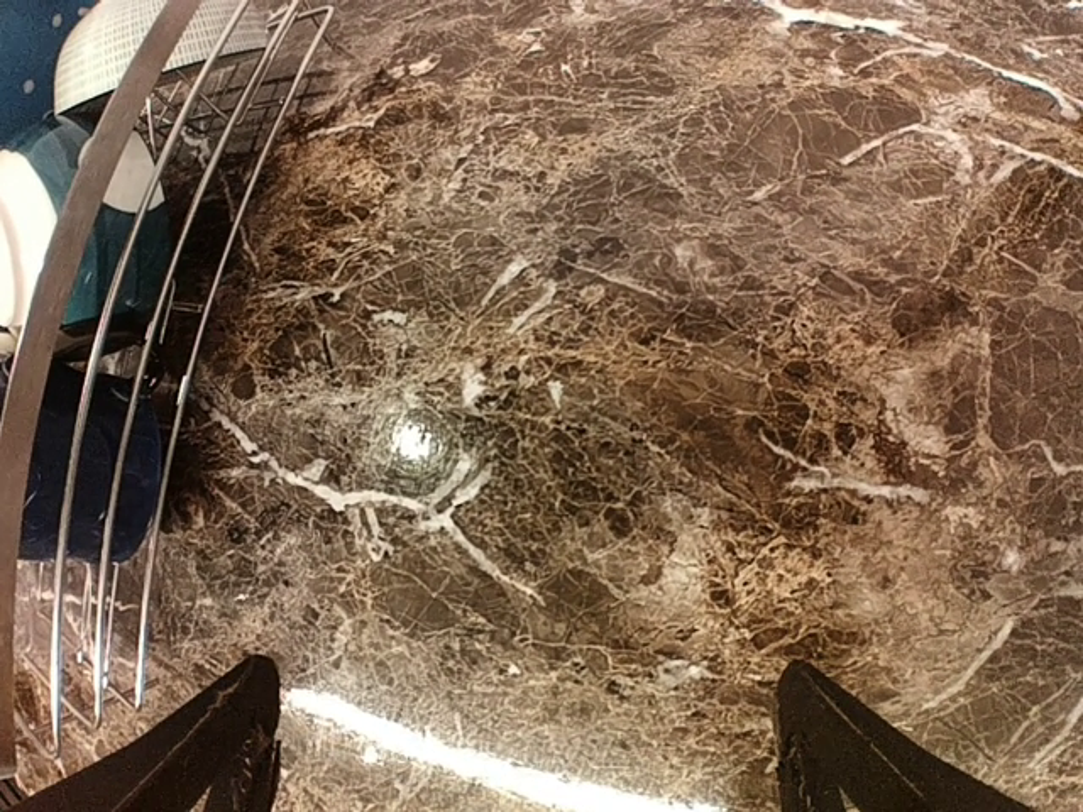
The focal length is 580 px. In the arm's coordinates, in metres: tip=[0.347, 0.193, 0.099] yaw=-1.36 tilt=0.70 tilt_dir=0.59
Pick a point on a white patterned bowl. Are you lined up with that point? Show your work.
White patterned bowl: pixel (98, 49)
Where the gripper would land if lowered vertically: (611, 619)
Offset right in the image ~ -0.171 m
Offset up in the image ~ 0.206 m
Image right, in the arm's axes = (cos(yaw), sin(yaw)) = (cos(-1.36), sin(-1.36)) = (0.209, -0.978)
Image up, in the arm's axes = (-sin(yaw), cos(yaw)) = (0.978, 0.209)
Move = offset right * image right + offset up * image up = -0.171 * (0.209, -0.978) + 0.206 * (0.978, 0.209) = (0.166, 0.210) m
Goal = tip + move = (0.347, 0.193) + (0.166, 0.210) = (0.513, 0.403) m
Distance to move = sqrt(0.166**2 + 0.210**2) = 0.268 m
Lined up (within 0.02 m)? 0.268 >= 0.02, so no
